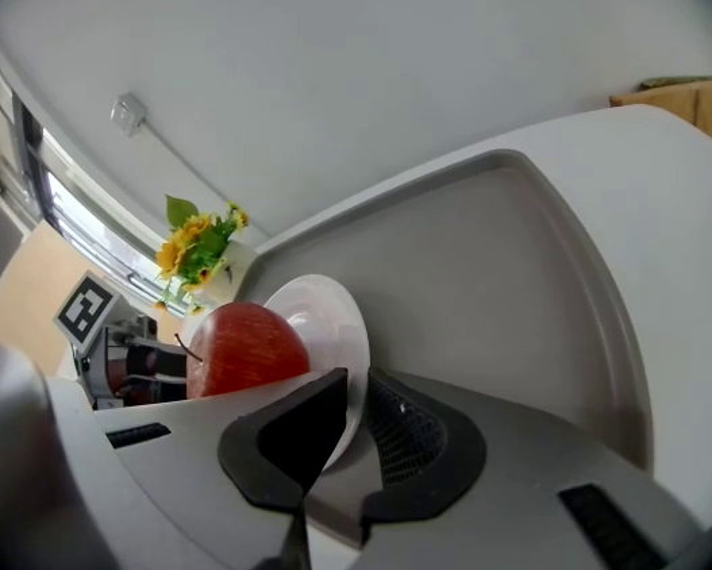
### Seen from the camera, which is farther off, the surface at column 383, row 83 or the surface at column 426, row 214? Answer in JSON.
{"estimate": "surface at column 383, row 83"}

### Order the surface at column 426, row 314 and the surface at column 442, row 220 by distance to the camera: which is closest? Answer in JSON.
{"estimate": "surface at column 426, row 314"}

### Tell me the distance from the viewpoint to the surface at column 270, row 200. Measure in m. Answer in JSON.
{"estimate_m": 0.462}

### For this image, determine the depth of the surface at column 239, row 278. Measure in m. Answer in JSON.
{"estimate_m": 0.329}

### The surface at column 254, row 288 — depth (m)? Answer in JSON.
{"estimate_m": 0.301}

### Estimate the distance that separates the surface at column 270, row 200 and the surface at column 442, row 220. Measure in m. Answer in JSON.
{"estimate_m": 0.446}

